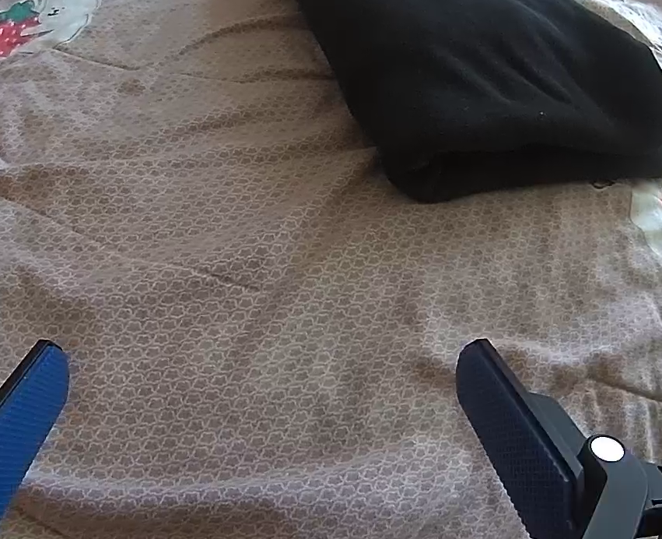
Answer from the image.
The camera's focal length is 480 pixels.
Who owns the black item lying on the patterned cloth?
Can't tell from the photo

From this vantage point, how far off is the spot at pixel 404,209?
~193mm

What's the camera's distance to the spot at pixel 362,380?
~157mm

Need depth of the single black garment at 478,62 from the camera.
~186mm

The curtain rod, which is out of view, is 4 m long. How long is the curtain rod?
The curtain rod is 4 m long.

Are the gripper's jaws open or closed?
Open

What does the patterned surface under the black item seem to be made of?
It seems to be made of thin woven fabric.

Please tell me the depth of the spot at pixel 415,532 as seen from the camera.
~134mm

